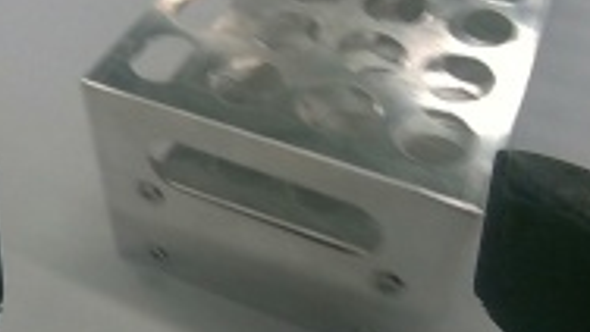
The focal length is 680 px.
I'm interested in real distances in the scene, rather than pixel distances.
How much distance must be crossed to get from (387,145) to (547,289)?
0.240 ft

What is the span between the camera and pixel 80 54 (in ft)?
0.97

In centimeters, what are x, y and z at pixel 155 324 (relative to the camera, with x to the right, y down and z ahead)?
(-4.4, 4.9, 20.7)

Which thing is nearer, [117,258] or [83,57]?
[117,258]

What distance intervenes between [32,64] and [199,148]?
156 millimetres

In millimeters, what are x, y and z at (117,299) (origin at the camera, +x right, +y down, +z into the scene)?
(-57, 43, 212)

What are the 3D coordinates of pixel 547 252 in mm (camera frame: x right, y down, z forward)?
(31, 11, 91)

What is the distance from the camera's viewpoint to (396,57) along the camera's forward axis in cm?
18.3

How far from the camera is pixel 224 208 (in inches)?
7.31

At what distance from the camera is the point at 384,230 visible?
16.5 cm

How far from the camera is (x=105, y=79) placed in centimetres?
17.3

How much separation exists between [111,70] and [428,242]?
0.296 ft

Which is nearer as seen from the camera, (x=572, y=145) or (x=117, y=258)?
(x=117, y=258)

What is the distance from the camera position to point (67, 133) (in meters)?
0.26

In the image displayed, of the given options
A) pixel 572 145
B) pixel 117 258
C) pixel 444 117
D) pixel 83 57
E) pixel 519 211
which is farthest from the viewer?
pixel 83 57

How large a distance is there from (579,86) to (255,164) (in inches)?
7.27

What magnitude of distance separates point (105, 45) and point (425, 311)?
0.629ft

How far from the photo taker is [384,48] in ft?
0.61

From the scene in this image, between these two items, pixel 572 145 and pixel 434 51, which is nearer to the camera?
pixel 434 51

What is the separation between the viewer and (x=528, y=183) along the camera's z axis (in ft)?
0.31

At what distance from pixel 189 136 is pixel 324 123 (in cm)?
3.3

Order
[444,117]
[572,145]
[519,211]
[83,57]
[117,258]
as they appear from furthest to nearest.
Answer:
[83,57] > [572,145] > [117,258] > [444,117] > [519,211]

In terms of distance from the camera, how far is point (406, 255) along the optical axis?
16.9cm
